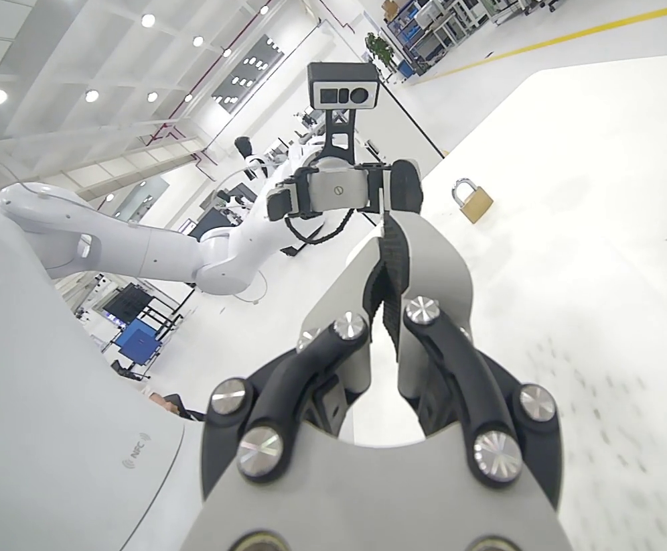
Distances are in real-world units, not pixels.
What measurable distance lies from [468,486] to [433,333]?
35mm

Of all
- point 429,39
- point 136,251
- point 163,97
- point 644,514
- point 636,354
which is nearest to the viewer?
point 644,514

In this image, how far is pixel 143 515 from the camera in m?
0.33

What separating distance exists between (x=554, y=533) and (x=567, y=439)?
20.6cm

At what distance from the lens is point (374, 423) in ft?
1.19

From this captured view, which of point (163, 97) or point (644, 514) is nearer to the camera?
point (644, 514)

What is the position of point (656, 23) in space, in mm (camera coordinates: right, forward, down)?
(1881, 1409, -1449)

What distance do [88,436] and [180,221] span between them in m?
5.81

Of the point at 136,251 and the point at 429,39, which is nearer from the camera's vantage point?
the point at 136,251

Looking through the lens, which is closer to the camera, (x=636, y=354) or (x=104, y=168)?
(x=636, y=354)

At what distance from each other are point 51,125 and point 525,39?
19.354ft

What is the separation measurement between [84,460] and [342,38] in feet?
22.39

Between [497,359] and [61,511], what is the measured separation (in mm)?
410

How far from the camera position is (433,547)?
5.0cm

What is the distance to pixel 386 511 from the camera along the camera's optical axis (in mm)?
54

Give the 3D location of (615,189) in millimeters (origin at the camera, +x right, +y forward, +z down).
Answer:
(281, 279, -83)

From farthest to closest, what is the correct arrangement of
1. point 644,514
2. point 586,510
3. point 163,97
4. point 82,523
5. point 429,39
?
point 163,97
point 429,39
point 82,523
point 586,510
point 644,514

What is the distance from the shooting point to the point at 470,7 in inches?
169.57

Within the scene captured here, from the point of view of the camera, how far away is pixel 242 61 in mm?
5443

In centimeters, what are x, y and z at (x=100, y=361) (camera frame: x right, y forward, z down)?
(-27.3, 40.1, 10.1)

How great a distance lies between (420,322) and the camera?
86mm

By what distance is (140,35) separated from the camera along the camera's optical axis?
3948mm

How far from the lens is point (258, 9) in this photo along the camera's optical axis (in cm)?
526.0
